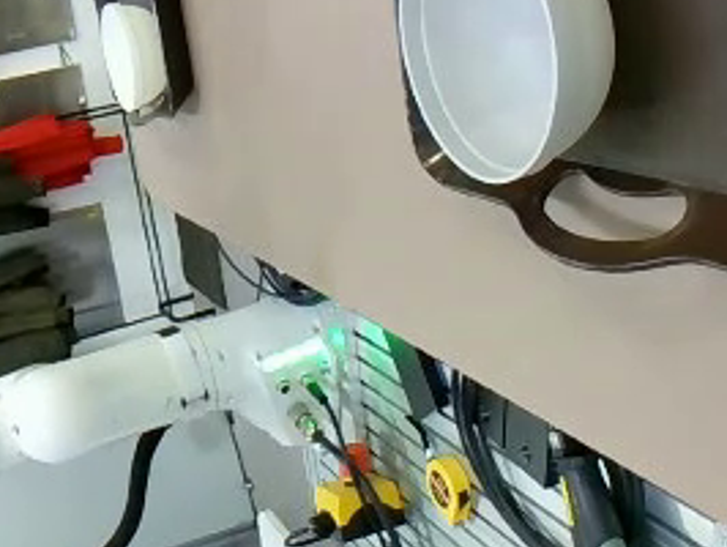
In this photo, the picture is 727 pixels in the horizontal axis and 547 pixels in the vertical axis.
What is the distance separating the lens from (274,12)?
0.708m

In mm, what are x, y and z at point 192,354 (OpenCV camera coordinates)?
(-195, 91, 1120)

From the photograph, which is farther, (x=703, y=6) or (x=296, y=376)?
(x=296, y=376)

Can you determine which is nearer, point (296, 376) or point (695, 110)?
point (695, 110)

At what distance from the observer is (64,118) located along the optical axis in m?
3.962

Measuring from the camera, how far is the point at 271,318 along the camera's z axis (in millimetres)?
1158

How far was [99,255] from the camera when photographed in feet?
14.529

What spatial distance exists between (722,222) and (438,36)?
15.9 cm

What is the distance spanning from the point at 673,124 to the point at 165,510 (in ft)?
16.092

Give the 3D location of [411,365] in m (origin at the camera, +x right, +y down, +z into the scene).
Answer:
(0.047, 0.088, 0.960)

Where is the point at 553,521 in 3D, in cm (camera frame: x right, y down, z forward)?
(16.1, 20.6, 80.5)

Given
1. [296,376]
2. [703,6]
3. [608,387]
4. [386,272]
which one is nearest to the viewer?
[703,6]

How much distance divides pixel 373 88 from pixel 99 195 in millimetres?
3927

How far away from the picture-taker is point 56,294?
4.304m

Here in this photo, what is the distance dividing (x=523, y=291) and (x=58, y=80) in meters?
3.741

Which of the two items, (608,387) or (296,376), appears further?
(296,376)

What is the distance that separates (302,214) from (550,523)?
0.332 meters

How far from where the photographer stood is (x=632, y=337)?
16.86 inches

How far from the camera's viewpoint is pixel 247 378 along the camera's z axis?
1.136 metres

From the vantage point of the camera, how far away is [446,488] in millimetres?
960

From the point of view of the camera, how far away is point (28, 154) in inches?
153.81

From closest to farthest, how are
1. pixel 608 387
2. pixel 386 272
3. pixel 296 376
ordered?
pixel 608 387
pixel 386 272
pixel 296 376

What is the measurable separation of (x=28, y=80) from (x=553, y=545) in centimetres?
354.0
